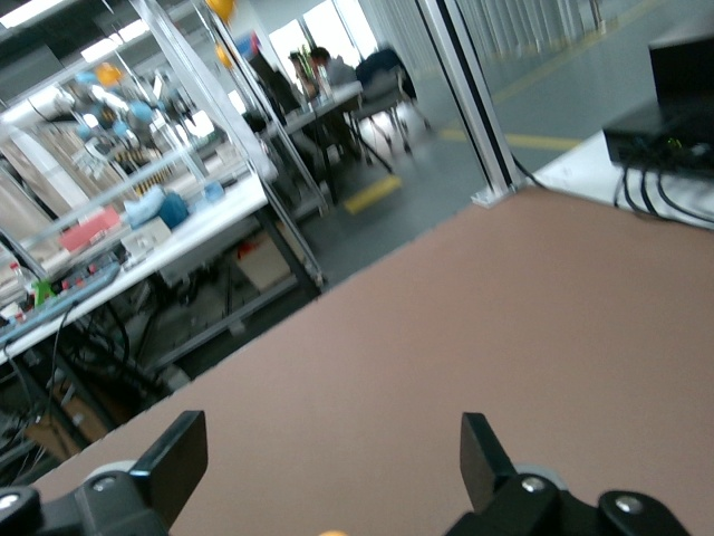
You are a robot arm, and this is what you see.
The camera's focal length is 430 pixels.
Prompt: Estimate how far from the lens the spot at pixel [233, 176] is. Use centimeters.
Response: Around 238.6 cm

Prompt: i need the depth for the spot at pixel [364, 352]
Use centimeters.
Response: Around 49.1 cm

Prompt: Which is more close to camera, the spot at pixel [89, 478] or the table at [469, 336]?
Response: The spot at pixel [89, 478]

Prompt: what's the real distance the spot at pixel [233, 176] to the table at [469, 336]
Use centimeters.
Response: Around 219.8 cm

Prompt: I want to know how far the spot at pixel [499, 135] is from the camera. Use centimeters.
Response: Around 60.2 cm

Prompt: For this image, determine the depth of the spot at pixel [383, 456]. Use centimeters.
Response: Around 36.4 cm

